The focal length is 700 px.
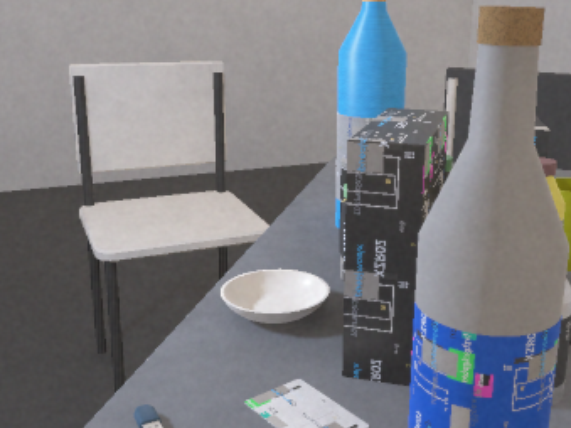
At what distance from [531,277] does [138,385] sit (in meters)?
0.364

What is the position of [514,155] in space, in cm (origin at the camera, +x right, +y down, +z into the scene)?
(10.8, -2.7, 32.2)

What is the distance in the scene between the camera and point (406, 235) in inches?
20.84

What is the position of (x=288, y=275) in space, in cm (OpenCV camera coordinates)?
(0.4, 6.5, 74.1)

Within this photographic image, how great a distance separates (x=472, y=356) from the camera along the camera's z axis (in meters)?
0.335

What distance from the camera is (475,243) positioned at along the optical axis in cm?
32.3

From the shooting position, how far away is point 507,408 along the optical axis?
34.0cm

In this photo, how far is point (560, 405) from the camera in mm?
535

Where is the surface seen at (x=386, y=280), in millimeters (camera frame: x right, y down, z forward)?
(79, 52, 546)

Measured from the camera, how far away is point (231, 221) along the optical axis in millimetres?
1892

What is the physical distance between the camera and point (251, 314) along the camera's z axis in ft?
2.141

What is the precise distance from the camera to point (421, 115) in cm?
62.8

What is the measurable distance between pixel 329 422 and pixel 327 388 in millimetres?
47

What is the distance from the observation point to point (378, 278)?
21.56 inches

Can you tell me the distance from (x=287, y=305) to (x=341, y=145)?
0.916 ft
